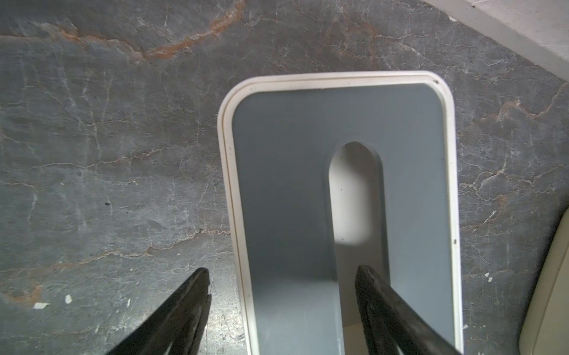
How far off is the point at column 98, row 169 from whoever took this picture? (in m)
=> Maybe 0.12 m.
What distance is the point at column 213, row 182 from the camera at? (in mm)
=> Around 133 mm.
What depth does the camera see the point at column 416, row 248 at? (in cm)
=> 10 cm or so.
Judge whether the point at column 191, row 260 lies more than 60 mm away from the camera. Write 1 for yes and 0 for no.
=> 1
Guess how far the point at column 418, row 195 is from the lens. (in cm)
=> Somewhere near 10 cm.
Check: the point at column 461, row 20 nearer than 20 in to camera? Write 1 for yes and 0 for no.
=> 1
